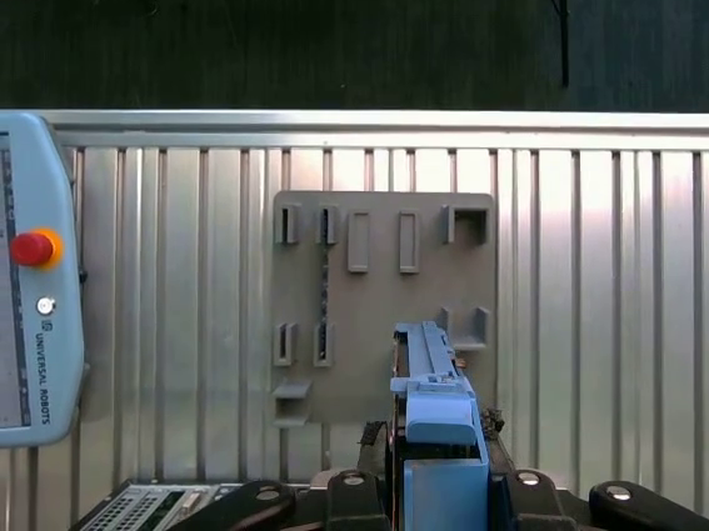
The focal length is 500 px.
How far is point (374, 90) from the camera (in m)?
1.29
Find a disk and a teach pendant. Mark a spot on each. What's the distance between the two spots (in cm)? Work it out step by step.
Disk: at (432, 406), depth ≈ 13.0 cm
Teach pendant: at (31, 294), depth ≈ 42.6 cm
Difference in the image plane ≈ 33.0 cm
Depth difference = 42.6 − 13.0 = 29.6 cm
Straight-line distance = √(difference in the image plane² + depth difference²) = √(33.0² + 29.6²) = 44.3 cm
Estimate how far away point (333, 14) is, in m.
1.30
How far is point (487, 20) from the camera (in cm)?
130.1
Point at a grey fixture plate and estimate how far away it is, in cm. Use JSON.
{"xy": [377, 294], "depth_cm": 46.1}
